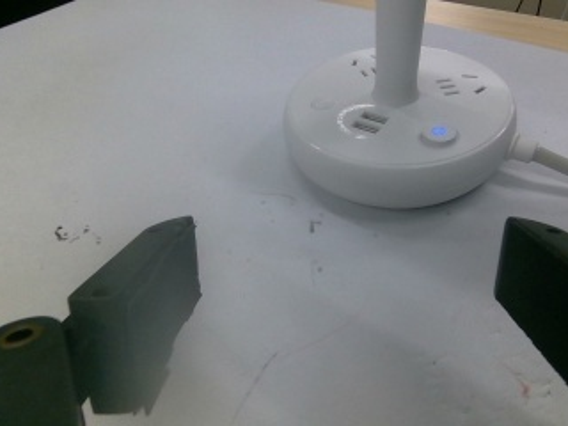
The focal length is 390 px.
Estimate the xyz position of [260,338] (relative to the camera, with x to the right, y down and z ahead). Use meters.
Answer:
(-0.009, 0.048, 0.148)

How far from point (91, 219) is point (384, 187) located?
0.151 meters

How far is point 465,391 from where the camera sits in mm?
123

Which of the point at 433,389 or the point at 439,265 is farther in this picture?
the point at 439,265

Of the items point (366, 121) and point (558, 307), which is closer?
point (558, 307)

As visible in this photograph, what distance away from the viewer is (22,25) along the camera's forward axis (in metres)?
0.439

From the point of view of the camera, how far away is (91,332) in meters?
0.067

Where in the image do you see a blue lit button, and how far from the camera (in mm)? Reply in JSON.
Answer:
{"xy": [439, 134], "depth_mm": 164}

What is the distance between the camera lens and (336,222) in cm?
18.1

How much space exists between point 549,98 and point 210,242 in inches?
8.49

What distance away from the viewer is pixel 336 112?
19.0 centimetres

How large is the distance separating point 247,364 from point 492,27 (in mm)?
353

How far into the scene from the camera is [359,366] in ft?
0.441

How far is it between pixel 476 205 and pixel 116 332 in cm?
16.2

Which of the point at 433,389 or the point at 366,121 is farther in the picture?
the point at 366,121

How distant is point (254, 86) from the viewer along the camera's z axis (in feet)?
0.918

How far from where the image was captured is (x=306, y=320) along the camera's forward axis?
15.0 cm

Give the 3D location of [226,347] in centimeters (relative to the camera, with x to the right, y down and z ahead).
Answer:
(-2.2, 5.1, 14.9)
